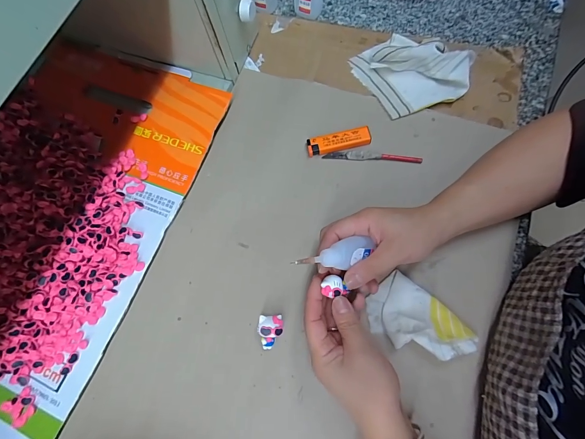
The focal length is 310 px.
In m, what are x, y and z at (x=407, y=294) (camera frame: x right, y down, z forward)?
(0.123, 0.080, 0.329)

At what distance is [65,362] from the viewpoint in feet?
1.085

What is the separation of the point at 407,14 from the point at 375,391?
1.727 feet

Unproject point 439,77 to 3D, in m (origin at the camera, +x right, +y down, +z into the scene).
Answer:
(0.196, -0.189, 0.405)

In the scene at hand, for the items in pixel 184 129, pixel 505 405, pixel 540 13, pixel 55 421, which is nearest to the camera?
pixel 505 405

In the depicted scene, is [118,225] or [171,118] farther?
[171,118]

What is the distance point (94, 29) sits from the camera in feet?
1.349

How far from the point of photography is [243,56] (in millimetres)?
456

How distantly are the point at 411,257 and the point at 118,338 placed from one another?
0.325 m

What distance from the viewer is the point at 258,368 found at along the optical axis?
0.328 metres

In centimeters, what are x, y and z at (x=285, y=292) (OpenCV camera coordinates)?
(-0.7, 8.2, 34.3)

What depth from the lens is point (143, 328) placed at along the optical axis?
347mm

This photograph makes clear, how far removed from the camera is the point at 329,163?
396mm

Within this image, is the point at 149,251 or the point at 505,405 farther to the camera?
the point at 149,251

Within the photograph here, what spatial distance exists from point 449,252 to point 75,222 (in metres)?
0.440

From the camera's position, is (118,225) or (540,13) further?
(540,13)

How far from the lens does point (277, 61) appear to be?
45.2 cm

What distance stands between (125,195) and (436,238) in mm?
367

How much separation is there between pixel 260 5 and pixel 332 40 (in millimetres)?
133

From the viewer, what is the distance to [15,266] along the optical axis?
344 millimetres

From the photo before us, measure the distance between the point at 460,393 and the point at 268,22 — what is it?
553mm

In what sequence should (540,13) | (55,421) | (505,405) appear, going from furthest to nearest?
(540,13) → (55,421) → (505,405)

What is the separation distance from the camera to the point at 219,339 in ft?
1.126
